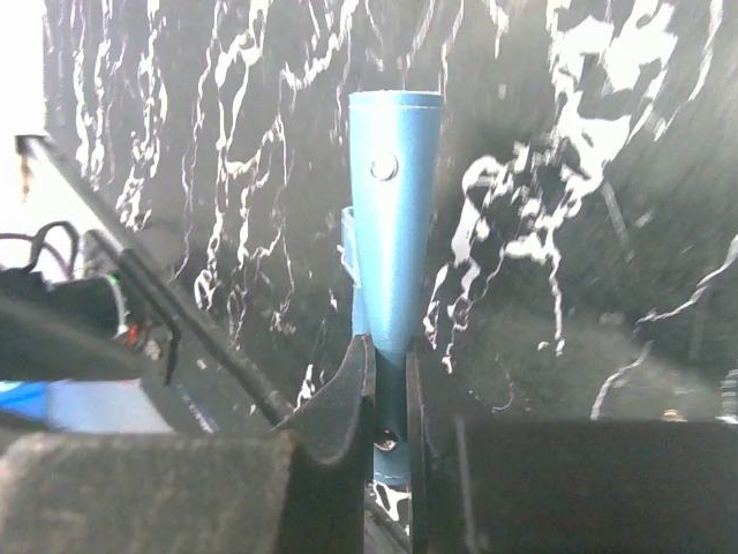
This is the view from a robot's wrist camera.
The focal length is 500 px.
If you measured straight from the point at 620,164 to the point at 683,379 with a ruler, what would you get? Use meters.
approx 0.083 m
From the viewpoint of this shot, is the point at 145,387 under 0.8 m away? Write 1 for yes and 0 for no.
1
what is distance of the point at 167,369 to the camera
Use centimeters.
About 48.2 cm.
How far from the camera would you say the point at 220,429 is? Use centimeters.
The depth is 44.3 cm.
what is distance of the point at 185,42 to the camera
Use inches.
I'd estimate 14.6 in.
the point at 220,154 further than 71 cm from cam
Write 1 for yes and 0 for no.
0
